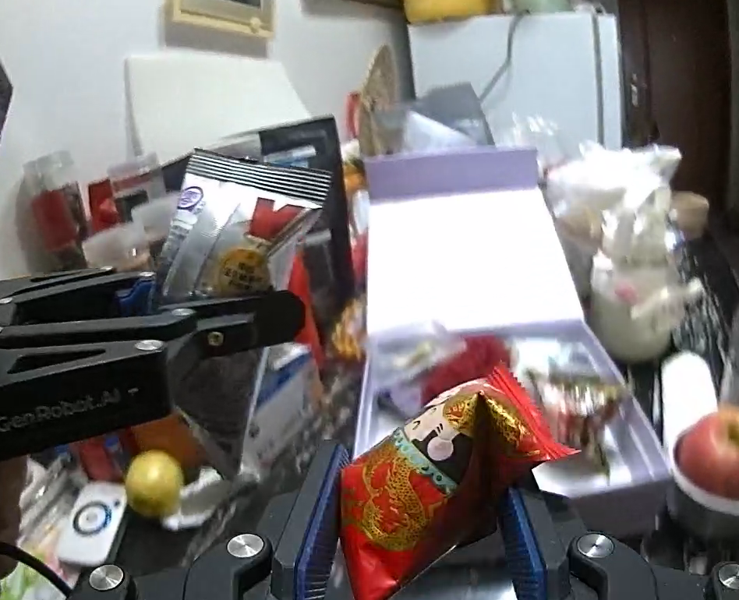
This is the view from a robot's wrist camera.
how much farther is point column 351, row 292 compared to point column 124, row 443 220 mm
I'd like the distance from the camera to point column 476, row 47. 1011 mm
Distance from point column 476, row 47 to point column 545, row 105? 216 mm
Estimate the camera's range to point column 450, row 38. 1028 mm
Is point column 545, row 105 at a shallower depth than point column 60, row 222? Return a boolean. false
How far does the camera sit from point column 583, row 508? 269 mm
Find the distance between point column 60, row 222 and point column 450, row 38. 964 mm
